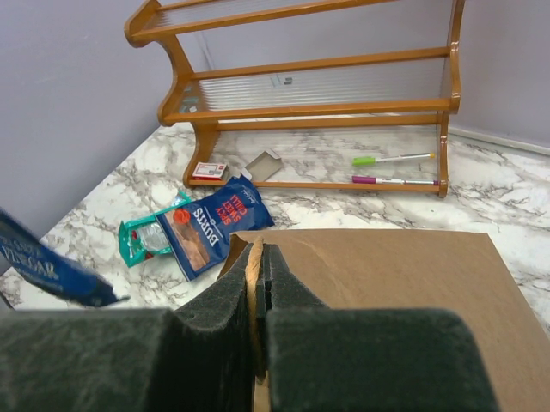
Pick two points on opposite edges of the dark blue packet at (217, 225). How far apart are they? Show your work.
Physical size ~ 17.7 cm
Edge pixels: (172, 248), (262, 203)
Size in pixels = sqrt((262 - 172)**2 + (248 - 203)**2) = 101 px
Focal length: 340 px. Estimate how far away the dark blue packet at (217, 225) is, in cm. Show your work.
Distance = focal length * physical size / size in pixels = 340 * 17.7 / 101 = 59.6 cm
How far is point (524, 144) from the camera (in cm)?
56.7
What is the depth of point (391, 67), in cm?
55.2
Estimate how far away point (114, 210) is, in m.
0.742
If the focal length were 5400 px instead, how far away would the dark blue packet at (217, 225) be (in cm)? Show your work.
Distance = focal length * physical size / size in pixels = 5400 * 17.7 / 101 = 946.3 cm
